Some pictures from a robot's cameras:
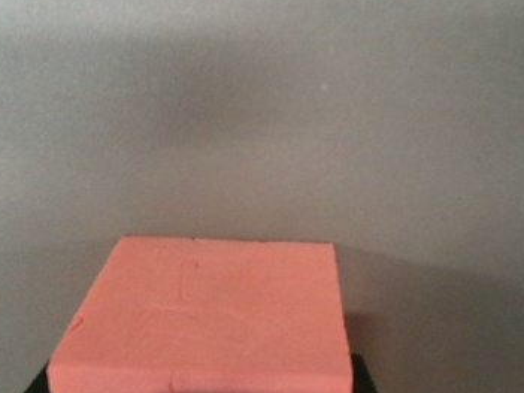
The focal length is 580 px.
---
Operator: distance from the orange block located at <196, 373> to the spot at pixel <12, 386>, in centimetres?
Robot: 10.4
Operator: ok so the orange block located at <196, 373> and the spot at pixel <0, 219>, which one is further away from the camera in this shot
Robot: spot at pixel <0, 219>
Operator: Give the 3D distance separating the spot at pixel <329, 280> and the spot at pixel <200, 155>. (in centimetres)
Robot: 4.8
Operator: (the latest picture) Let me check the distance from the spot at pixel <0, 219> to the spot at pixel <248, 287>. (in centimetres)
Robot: 7.8
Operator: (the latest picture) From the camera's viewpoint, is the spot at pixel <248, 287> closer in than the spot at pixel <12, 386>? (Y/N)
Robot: Y
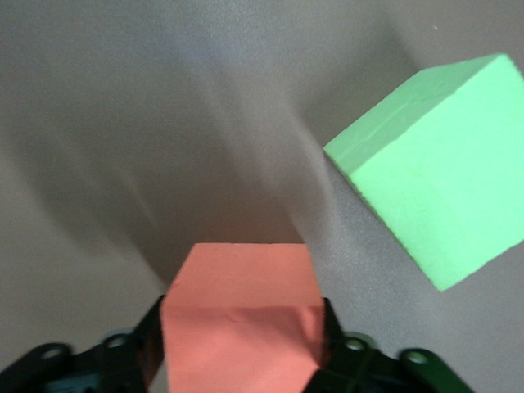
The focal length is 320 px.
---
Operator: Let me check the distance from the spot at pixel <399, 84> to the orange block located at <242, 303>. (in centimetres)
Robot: 12.7
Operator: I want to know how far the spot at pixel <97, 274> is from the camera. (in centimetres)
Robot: 18.1
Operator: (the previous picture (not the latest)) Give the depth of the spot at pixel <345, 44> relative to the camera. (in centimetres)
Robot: 14.7
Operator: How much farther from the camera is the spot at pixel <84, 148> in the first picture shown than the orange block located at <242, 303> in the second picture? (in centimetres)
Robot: 4.4
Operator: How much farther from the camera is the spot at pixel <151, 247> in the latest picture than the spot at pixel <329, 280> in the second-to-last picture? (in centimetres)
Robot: 2.7
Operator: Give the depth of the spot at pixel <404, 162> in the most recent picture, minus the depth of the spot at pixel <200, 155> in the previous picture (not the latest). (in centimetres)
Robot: -5.3
